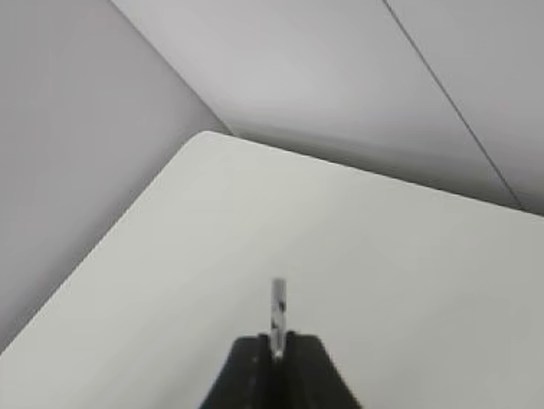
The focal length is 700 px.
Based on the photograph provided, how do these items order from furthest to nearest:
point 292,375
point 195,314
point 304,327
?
point 195,314 → point 304,327 → point 292,375

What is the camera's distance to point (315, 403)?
9.1 cm

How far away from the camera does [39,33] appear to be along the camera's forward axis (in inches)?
27.31

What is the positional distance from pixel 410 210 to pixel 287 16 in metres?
0.156

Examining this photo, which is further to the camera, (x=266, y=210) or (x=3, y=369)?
(x=3, y=369)

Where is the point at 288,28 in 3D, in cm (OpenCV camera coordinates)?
(1.2, -12.2, 49.6)

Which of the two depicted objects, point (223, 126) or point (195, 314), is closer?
point (195, 314)

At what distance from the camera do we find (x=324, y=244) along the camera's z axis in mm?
494

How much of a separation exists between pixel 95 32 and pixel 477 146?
433mm

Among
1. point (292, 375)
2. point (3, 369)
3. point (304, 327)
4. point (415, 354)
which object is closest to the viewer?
point (292, 375)

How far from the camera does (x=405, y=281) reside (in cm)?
41.4

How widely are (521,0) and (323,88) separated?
0.757 feet

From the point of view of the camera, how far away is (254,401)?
9.2 cm

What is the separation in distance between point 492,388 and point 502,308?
44 millimetres

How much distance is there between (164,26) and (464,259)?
39.8cm

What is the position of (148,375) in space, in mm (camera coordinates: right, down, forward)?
(-93, 129, 532)

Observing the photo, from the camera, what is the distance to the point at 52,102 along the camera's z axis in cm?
71.5

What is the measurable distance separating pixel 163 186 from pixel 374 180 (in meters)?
0.319

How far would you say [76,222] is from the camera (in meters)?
0.754

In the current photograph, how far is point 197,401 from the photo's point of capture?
469 millimetres

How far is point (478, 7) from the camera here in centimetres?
34.1

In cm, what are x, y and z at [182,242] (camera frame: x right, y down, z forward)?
(-8.2, 3.5, 64.2)

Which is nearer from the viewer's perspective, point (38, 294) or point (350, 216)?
point (350, 216)
